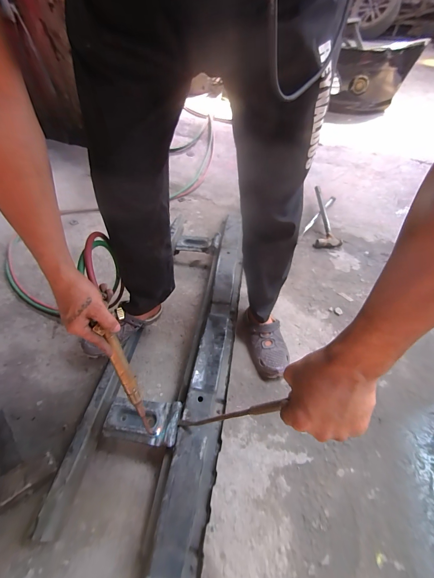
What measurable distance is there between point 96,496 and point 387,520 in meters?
0.657

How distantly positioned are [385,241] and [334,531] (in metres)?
1.132

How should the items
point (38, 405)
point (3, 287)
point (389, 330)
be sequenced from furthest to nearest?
point (3, 287), point (38, 405), point (389, 330)

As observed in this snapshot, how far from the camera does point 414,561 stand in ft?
1.772

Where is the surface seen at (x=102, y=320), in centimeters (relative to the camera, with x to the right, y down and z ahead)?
(-18.5, 5.2, 42.2)

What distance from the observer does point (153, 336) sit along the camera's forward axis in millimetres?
882

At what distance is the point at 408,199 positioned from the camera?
1.312m

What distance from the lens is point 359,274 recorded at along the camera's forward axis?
1092mm

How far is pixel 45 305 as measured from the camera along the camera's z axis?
37.66 inches

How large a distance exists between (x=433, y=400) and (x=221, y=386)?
61.7 cm

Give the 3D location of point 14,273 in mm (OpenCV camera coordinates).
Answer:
(-802, -62, 1030)

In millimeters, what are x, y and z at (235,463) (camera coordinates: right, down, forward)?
(47, 435, 647)

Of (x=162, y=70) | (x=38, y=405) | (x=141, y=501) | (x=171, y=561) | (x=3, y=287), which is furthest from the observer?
(x=3, y=287)

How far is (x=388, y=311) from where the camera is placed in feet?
0.735

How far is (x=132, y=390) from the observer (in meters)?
0.510

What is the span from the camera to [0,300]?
38.21 inches

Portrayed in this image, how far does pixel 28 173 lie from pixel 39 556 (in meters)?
0.733

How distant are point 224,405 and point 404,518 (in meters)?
0.464

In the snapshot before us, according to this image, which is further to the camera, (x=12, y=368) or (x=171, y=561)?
(x=12, y=368)

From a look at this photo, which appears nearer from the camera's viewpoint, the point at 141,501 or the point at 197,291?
the point at 141,501

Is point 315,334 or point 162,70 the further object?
point 315,334

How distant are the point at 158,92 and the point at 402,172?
1.534m

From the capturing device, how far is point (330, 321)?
3.076 ft
